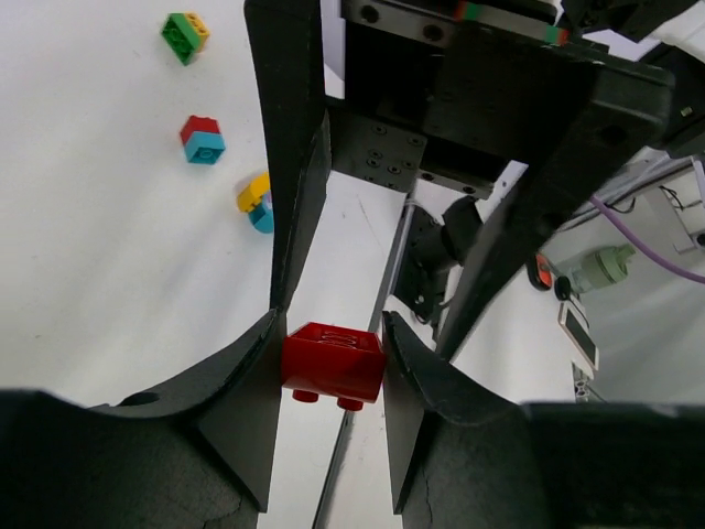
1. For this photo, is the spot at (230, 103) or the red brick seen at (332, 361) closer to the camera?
The red brick seen at (332, 361) is in front.
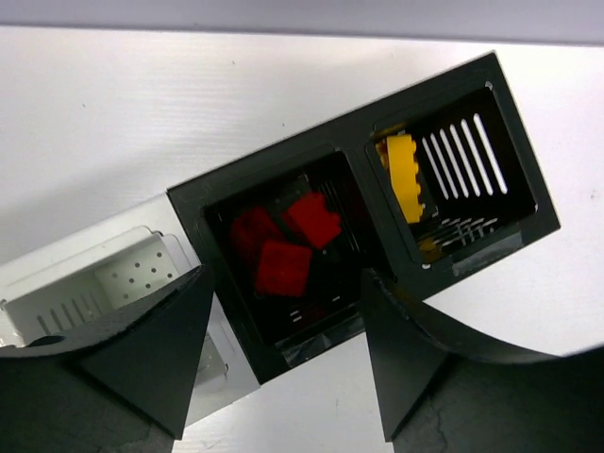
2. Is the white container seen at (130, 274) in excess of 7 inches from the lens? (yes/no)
Yes.
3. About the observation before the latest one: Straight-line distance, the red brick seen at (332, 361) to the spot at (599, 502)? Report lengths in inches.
roughly 4.2 inches
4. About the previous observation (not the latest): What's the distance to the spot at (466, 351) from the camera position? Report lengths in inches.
It's roughly 26.5 inches from the lens.
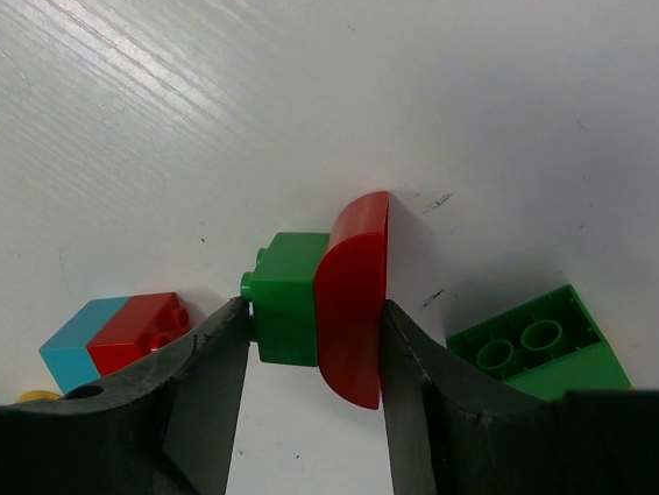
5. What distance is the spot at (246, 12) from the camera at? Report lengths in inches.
5.0 inches, roughly.
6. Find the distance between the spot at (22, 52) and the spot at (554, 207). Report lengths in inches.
The distance is about 6.8 inches.
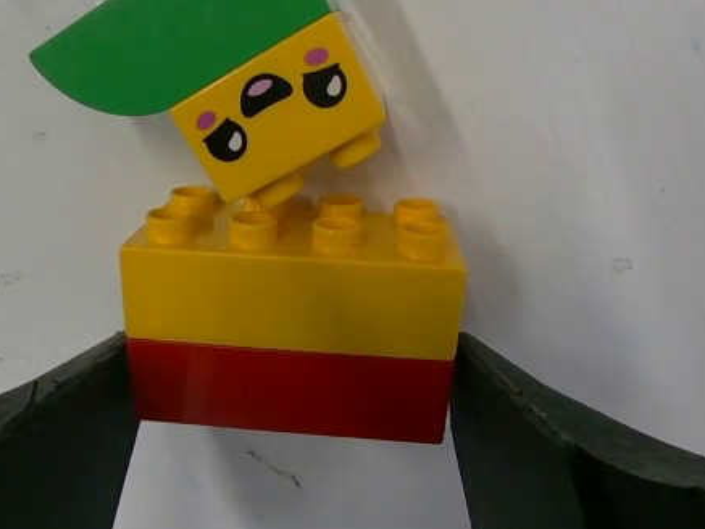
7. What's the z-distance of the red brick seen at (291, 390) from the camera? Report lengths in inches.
About 4.9 inches from the camera.
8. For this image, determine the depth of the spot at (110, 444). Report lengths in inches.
Roughly 4.9 inches from the viewpoint.
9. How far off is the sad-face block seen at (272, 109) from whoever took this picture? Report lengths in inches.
Close to 4.1 inches.
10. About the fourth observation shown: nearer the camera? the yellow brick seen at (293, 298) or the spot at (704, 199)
Pretty sure it's the yellow brick seen at (293, 298).
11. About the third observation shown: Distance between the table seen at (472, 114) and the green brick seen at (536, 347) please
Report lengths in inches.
My estimate is 3.1 inches.
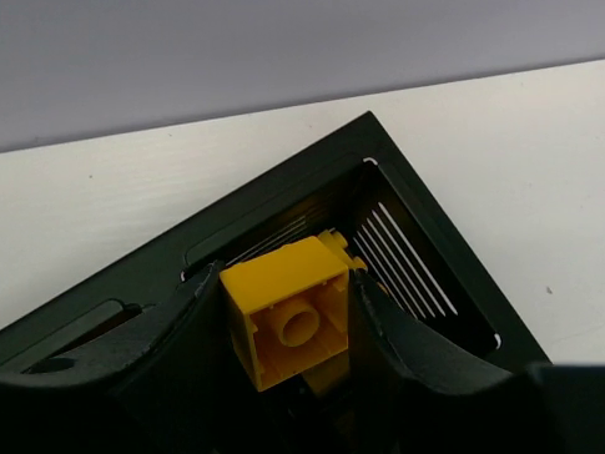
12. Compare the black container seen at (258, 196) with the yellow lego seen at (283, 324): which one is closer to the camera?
The yellow lego is closest.
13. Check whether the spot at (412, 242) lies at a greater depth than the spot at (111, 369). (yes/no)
Yes.
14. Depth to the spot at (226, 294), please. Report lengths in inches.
About 5.4 inches from the camera.
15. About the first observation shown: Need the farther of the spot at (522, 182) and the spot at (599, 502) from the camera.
The spot at (522, 182) is the farther one.
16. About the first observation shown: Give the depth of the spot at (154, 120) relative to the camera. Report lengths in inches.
Estimated at 18.0 inches.
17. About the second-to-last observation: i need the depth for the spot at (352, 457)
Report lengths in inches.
Looks like 6.6 inches.
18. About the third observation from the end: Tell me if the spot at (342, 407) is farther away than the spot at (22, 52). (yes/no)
Yes.
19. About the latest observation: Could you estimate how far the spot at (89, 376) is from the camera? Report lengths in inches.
Its depth is about 2.7 inches.
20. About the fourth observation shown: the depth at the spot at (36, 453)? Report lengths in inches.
Roughly 3.6 inches from the viewpoint.
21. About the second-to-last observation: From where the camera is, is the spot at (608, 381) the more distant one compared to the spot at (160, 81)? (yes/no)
Yes.
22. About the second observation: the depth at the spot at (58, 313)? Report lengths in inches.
Somewhere near 7.8 inches.
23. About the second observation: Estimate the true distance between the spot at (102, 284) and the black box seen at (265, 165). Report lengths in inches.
Roughly 6.7 inches.
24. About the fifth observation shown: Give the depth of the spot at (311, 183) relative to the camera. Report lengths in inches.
Approximately 6.6 inches.
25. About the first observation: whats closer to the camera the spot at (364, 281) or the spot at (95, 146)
The nearer one is the spot at (95, 146).
